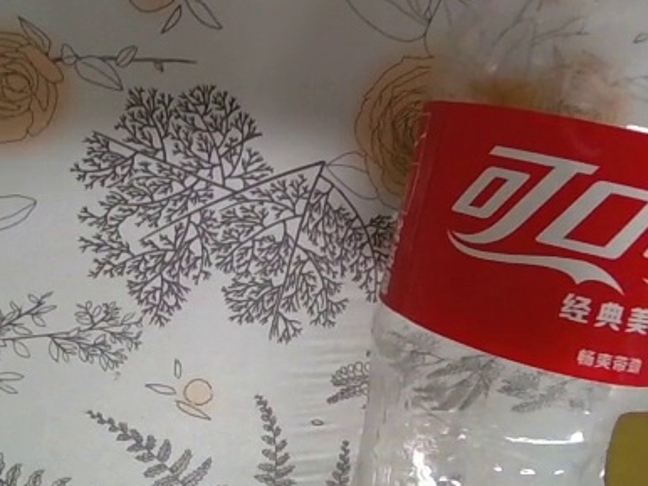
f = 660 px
Input: Would a leftward sideways sweep of the gripper, in the camera's view, be the direction that could clip the Coca-Cola bottle at (585, 118)?
Output: no
Input: Which of the image's two halves, left or right, should you print if you want the Coca-Cola bottle at (585, 118) out of the print?
Output: left
